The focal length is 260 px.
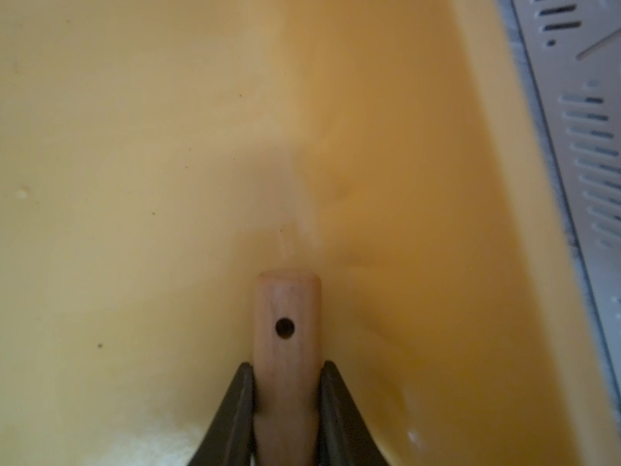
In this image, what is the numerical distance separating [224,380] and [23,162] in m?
0.104

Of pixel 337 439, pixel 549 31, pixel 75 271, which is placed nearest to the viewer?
pixel 337 439

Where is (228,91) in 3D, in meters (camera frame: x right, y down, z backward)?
(-0.033, -0.052, -0.099)

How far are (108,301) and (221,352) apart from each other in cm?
4.4

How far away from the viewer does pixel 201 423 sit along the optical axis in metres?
0.093

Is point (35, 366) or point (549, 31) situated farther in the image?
point (549, 31)

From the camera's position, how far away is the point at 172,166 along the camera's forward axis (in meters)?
0.094

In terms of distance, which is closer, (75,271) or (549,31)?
(75,271)

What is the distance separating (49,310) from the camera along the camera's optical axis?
85 mm

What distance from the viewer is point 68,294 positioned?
86 mm

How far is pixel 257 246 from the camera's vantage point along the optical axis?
0.324ft

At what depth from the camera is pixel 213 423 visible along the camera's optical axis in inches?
2.58

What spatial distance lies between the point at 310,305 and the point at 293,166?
5.1 cm

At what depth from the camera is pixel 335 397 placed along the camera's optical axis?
7.6cm

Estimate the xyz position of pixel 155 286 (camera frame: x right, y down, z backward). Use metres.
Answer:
(-0.058, 0.018, -0.092)

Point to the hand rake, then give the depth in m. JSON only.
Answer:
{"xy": [288, 307], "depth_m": 0.077}

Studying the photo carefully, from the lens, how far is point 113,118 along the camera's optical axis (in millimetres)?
91

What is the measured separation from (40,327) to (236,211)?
0.079 meters
